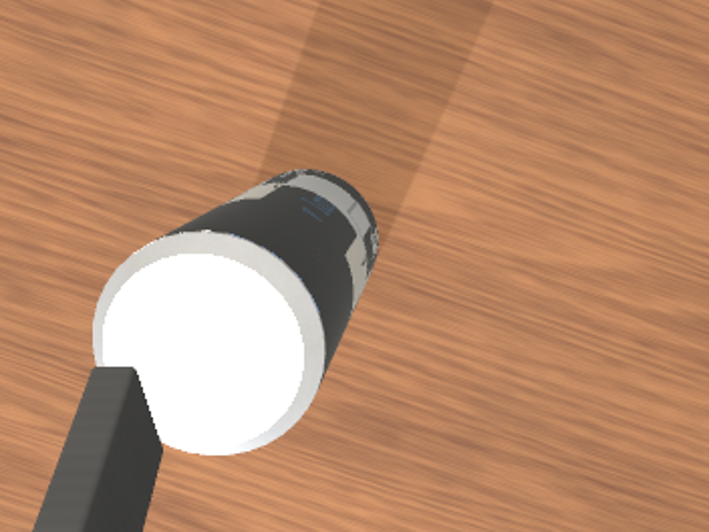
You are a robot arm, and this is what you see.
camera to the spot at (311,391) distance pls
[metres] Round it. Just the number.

0.19

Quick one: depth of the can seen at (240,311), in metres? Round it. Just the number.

0.18

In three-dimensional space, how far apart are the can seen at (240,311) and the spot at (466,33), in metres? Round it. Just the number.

0.16

